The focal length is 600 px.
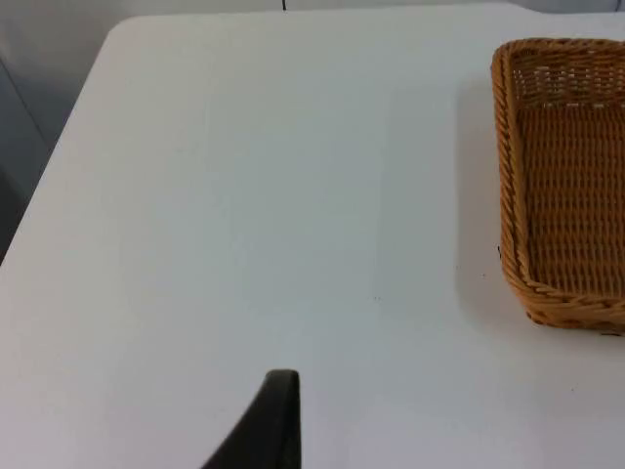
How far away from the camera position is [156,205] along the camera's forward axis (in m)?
0.544

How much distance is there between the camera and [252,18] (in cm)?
73.2

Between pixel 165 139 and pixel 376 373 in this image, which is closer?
pixel 376 373

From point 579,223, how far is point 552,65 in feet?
0.539

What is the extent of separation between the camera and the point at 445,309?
1.499 ft

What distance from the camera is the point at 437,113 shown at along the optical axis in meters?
0.599

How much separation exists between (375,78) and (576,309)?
357mm

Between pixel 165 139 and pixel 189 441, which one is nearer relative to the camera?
pixel 189 441

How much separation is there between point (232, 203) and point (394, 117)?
18.7cm

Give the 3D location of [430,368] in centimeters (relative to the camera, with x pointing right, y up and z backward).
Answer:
(8.1, -8.8, -42.7)

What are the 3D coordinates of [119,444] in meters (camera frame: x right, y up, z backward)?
(-0.133, -0.134, -0.408)

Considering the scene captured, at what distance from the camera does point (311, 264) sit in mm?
491

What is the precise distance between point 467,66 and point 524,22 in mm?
108

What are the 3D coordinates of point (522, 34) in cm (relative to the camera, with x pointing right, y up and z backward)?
(23.0, 23.4, -67.2)

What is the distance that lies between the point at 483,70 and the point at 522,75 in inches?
3.37

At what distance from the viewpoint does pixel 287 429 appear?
13.5cm

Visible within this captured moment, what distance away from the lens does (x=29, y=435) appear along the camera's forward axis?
416 mm

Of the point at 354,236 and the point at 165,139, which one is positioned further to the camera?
the point at 165,139

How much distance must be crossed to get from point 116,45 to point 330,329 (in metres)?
0.467

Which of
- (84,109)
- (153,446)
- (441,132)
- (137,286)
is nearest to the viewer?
(153,446)

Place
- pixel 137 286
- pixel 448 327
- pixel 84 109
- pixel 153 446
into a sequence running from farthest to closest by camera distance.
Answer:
pixel 84 109
pixel 137 286
pixel 448 327
pixel 153 446

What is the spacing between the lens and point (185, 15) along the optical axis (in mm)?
744

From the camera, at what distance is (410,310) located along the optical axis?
18.04 inches
